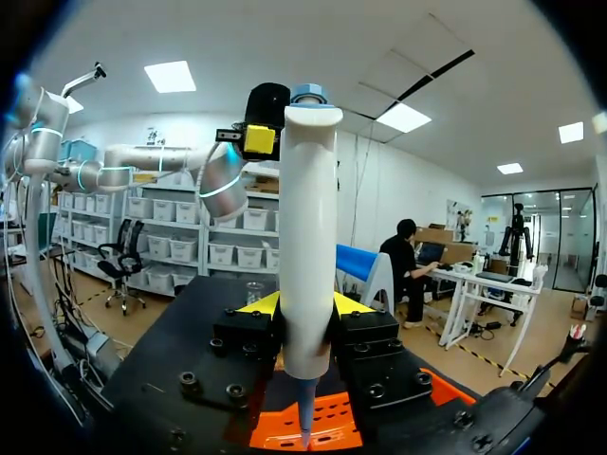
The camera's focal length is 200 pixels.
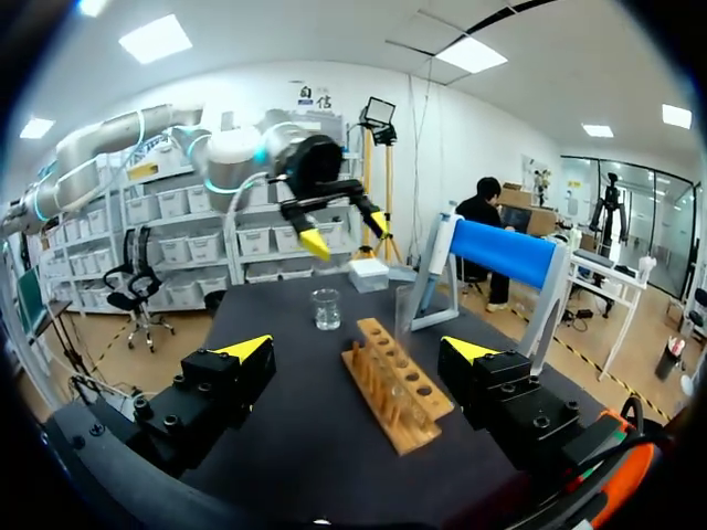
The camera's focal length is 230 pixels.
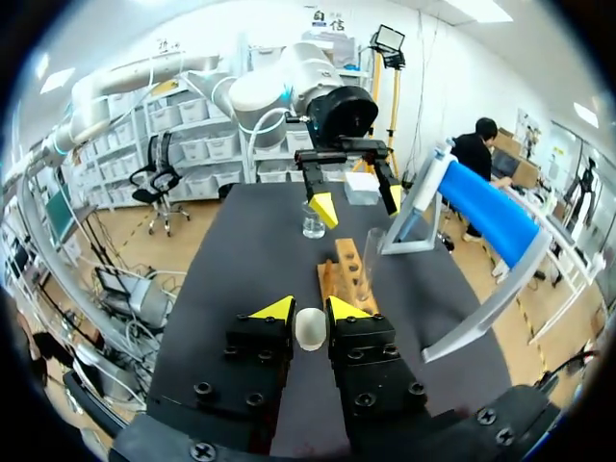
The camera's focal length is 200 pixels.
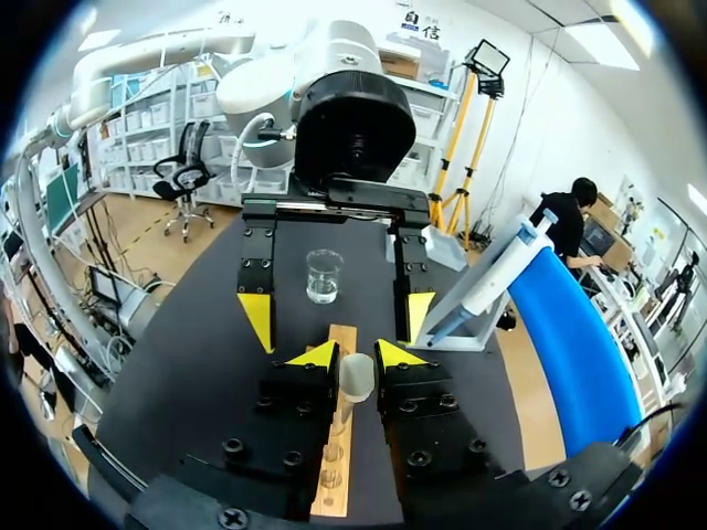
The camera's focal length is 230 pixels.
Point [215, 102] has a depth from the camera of 139 centimetres.
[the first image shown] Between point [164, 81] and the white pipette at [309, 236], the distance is 280 centimetres.
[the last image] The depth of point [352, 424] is 26 centimetres.
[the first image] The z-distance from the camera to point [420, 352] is 132 centimetres.
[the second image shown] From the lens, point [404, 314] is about 27 centimetres away.
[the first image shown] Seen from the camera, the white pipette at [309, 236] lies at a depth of 8 centimetres.
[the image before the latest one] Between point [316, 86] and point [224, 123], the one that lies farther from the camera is point [224, 123].
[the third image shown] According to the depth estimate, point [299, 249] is 50 centimetres from the camera.
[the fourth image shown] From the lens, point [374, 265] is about 55 centimetres away.
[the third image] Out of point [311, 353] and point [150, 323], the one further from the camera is point [150, 323].
